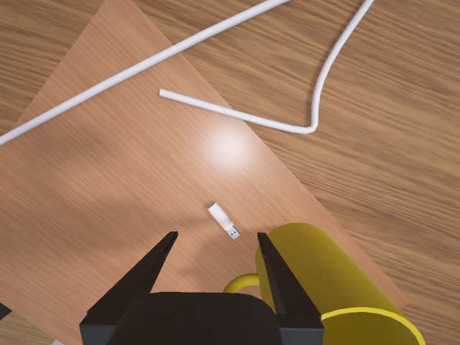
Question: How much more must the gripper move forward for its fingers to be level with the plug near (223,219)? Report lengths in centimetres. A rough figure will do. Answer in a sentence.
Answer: Ignoring sideways offset, the plug near (223,219) is ahead of the fingertips along the approach axis by 3 centimetres.

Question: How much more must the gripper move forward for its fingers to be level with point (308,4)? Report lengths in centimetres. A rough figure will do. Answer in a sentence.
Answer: Ignoring sideways offset, point (308,4) is ahead of the fingertips along the approach axis by 4 centimetres.

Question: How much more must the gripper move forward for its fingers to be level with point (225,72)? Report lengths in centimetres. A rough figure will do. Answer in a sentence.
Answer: Ignoring sideways offset, point (225,72) is ahead of the fingertips along the approach axis by 4 centimetres.

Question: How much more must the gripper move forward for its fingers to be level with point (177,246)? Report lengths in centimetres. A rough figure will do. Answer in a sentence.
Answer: Ignoring sideways offset, point (177,246) is ahead of the fingertips along the approach axis by 4 centimetres.

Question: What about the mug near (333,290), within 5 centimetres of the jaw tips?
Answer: no

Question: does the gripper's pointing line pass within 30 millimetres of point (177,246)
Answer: no

